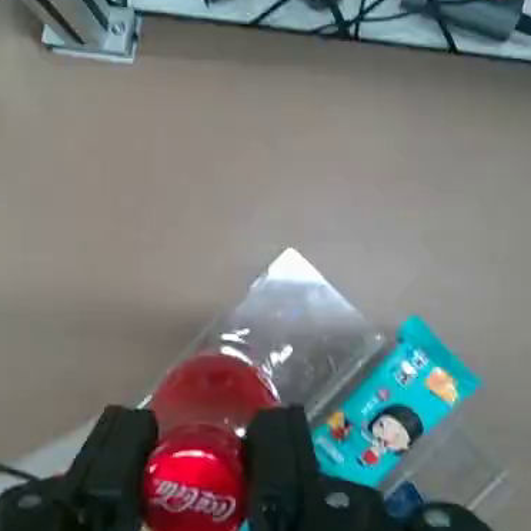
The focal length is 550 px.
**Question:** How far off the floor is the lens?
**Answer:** about 18.6 in

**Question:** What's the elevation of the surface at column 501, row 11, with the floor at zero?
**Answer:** about 0.8 in

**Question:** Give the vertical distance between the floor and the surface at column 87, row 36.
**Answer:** about 0.8 in

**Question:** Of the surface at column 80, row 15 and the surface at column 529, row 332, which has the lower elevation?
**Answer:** the surface at column 529, row 332

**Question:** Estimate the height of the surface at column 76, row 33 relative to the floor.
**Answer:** about 1.2 in

